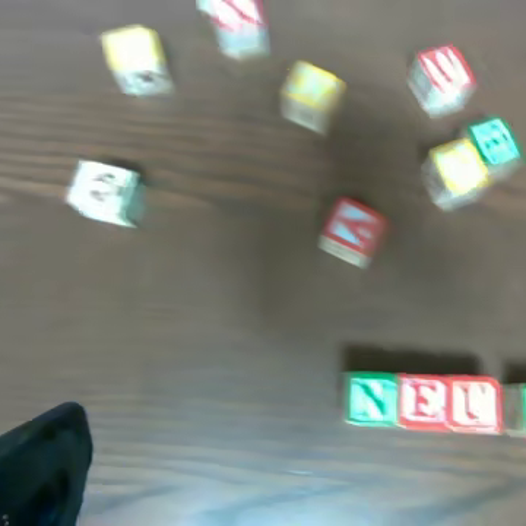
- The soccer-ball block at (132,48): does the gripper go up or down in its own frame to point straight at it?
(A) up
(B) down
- A
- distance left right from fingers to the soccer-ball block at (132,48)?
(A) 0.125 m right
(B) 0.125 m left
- B
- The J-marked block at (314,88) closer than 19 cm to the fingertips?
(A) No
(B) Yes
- A
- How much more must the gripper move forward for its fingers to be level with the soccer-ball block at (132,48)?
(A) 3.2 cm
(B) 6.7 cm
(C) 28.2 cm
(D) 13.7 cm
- C
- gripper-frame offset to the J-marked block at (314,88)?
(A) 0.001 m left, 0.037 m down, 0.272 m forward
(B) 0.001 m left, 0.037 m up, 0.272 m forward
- B
